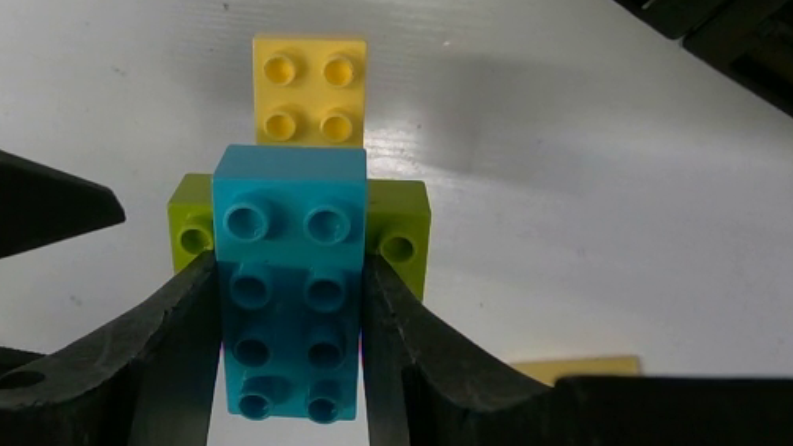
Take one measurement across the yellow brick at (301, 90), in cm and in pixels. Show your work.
True span ≈ 2.9 cm
Edge pixels: (254, 89), (363, 93)
Apparent span = √((363 − 254)² + (93 − 89)²) = 109 px
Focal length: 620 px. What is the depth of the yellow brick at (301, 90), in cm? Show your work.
Depth = focal length × true span / apparent span = 620 × 2.9 / 109 = 16.5 cm
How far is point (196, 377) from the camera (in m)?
0.112
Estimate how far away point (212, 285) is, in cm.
13.0
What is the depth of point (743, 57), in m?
0.193
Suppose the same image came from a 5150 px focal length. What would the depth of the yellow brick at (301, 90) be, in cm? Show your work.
Depth = focal length × true span / apparent span = 5150 × 2.9 / 109 = 137.0 cm
